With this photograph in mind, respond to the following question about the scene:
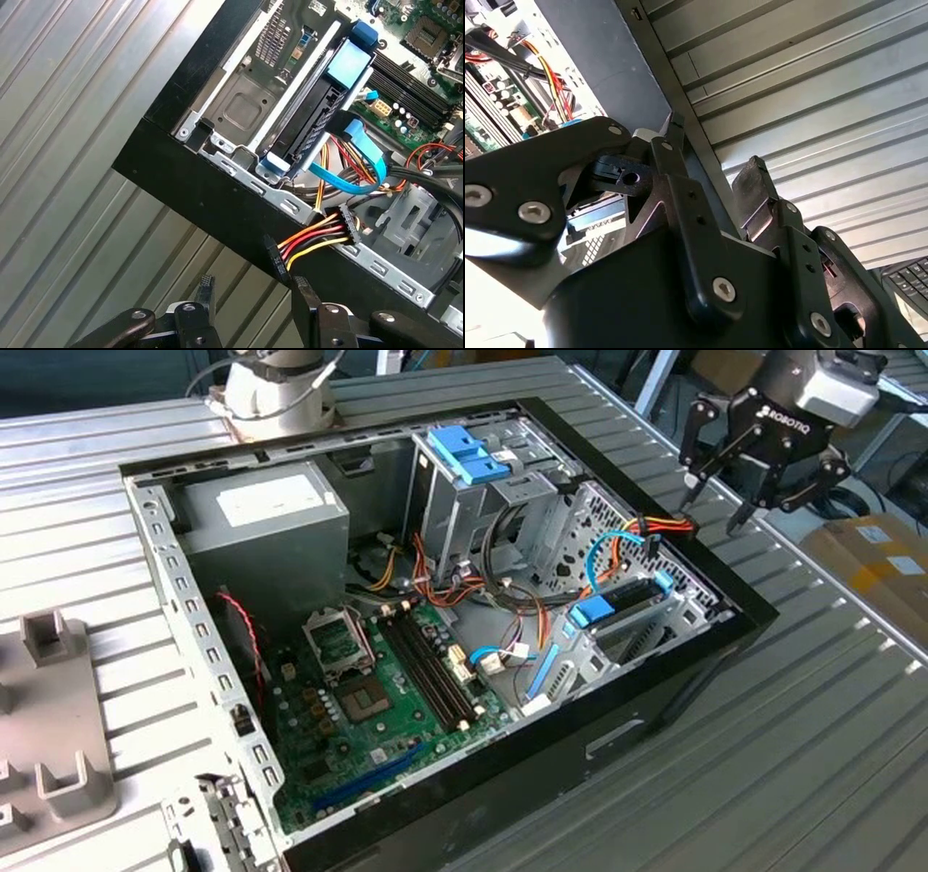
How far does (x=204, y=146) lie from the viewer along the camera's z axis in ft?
0.59

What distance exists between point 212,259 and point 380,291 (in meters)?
0.21

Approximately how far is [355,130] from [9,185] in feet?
1.26

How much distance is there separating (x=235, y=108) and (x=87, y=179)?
0.645 ft

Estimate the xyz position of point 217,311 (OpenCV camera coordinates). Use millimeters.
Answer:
(-17, 163, 348)

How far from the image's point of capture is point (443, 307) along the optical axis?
0.595 ft

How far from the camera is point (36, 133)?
0.34 meters

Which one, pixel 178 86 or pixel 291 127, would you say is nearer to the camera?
pixel 178 86

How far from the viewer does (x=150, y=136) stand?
16.8 cm

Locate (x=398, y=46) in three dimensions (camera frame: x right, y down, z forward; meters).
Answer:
(0.198, -0.155, 0.335)

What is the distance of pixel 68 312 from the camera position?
13.39 inches

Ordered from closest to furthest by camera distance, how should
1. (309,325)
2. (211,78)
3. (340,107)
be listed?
(309,325), (211,78), (340,107)

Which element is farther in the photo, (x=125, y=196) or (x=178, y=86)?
(x=125, y=196)

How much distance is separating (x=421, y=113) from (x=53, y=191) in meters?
0.44

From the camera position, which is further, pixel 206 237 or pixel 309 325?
pixel 206 237

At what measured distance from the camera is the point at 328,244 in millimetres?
169

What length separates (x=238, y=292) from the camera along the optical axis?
0.35 m

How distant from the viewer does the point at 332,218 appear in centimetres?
16.7

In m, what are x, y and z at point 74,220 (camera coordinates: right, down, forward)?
(-0.189, 0.052, 0.342)

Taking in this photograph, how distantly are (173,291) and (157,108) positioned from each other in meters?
0.25

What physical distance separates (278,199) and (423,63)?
0.972 ft

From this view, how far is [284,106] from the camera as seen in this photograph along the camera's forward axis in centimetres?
19.2

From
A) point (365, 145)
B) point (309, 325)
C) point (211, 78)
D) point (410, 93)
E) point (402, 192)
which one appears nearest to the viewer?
point (309, 325)
